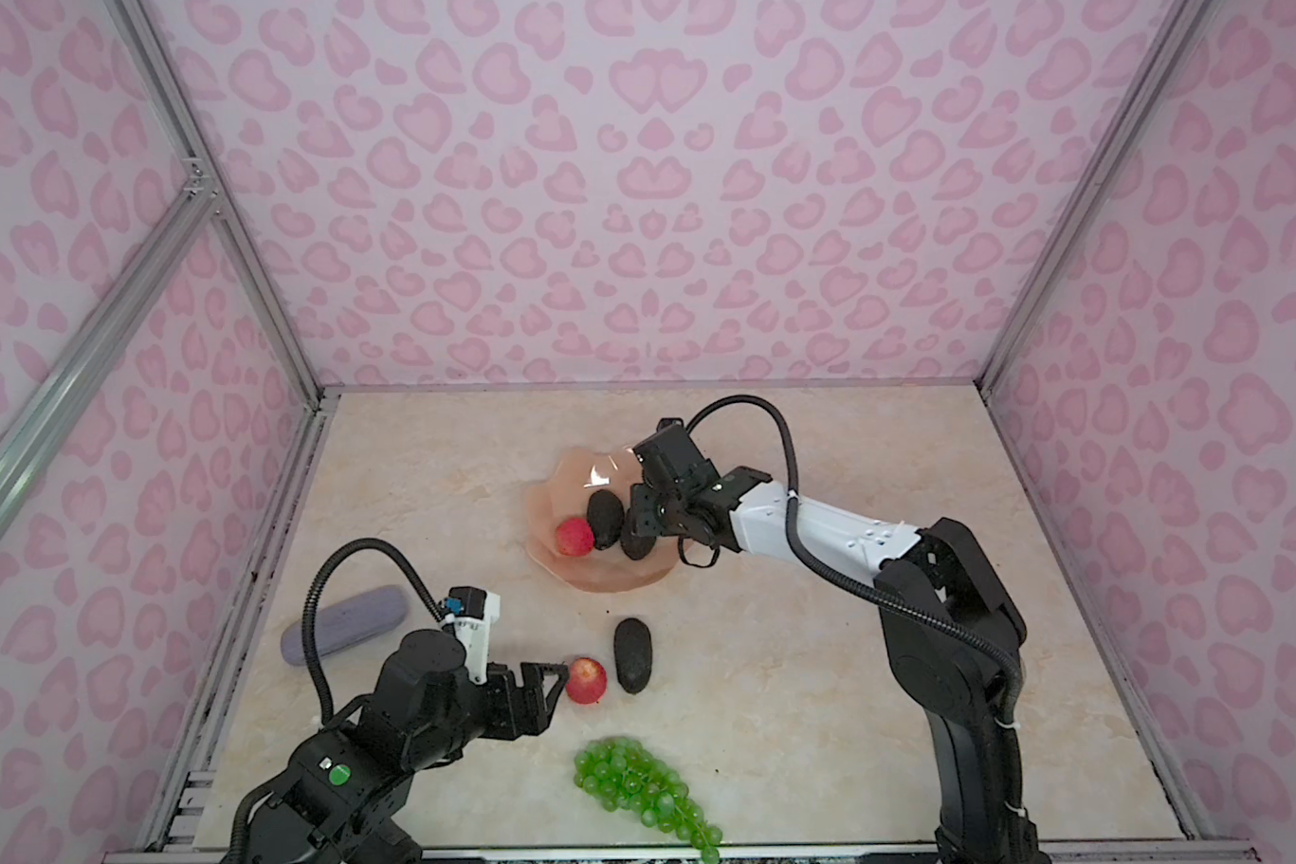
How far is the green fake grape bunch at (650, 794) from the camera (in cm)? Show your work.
Physical size ≈ 18.0 cm
Opposite edges: (580, 748), (721, 841)
Apparent size = √((721 - 580)² + (841 - 748)²) = 169 px
Focal length ≈ 710 px
Depth = focal length × physical size / apparent size = 710 × 18.0 / 169 = 75.6 cm
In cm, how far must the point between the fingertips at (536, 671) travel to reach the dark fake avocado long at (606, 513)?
29.7
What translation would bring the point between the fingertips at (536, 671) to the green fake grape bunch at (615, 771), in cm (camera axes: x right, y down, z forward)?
8.8, 11.5, 1.2
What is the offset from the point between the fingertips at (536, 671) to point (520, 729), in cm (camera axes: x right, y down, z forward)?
-0.3, 2.2, -10.4
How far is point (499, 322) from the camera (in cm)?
116.7
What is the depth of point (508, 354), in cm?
121.7
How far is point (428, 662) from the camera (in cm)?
58.6
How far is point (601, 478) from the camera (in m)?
1.049
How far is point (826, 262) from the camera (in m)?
1.084
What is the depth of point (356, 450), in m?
1.165
